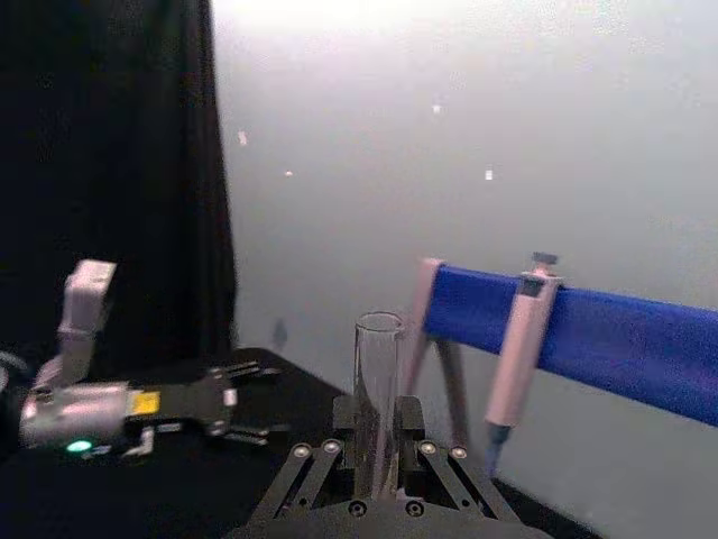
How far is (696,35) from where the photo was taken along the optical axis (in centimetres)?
34.7

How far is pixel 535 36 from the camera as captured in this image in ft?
1.45

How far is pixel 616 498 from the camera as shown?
1.404 feet

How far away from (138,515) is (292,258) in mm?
494

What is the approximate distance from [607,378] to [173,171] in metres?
0.92

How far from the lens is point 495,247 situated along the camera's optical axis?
1.665 feet

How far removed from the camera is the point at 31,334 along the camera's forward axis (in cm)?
81.7

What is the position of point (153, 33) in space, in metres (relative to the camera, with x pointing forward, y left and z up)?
(0.905, 0.420, 0.490)

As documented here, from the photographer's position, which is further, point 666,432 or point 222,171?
point 222,171

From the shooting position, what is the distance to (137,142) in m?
0.90

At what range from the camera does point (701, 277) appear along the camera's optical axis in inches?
14.17

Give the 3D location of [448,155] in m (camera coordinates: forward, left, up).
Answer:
(0.543, -0.113, 0.141)

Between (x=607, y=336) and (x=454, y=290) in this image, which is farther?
(x=454, y=290)

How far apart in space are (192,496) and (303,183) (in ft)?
1.69

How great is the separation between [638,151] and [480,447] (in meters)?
0.37

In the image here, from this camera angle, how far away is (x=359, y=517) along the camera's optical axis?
0.10 m

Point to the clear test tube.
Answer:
[378,383]

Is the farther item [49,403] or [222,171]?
[222,171]
